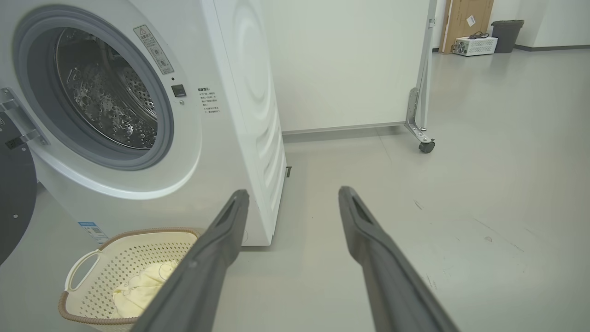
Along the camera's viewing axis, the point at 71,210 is 0.63 metres out.
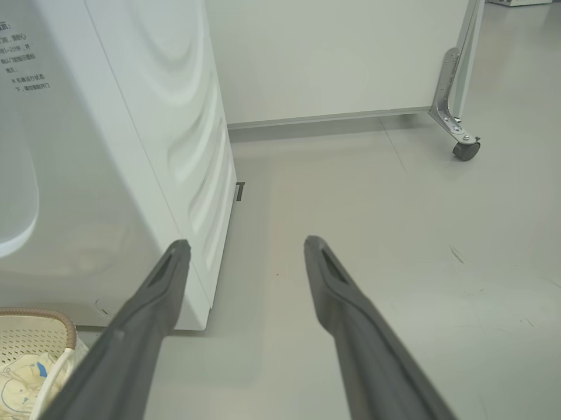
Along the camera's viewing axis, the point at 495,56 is 1.34 metres out.
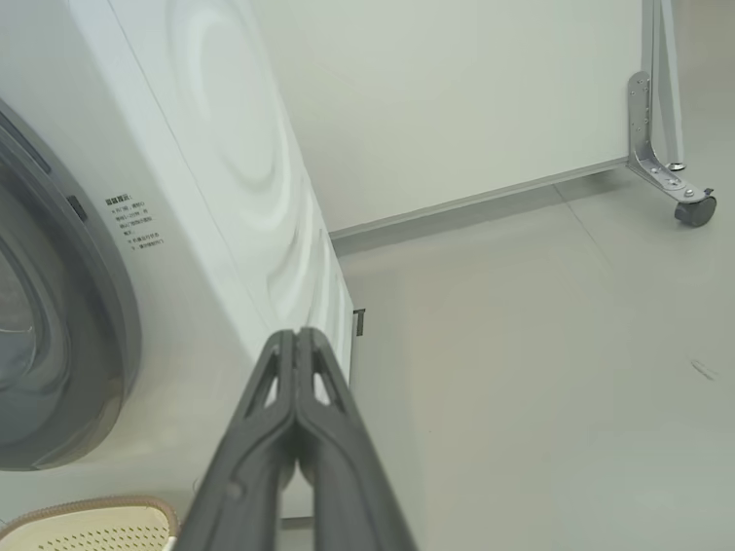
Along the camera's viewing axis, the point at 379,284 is 0.99 metres out.
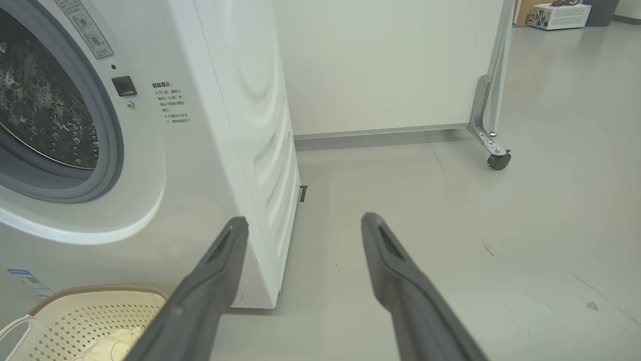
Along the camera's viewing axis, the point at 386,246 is 0.11 metres out.
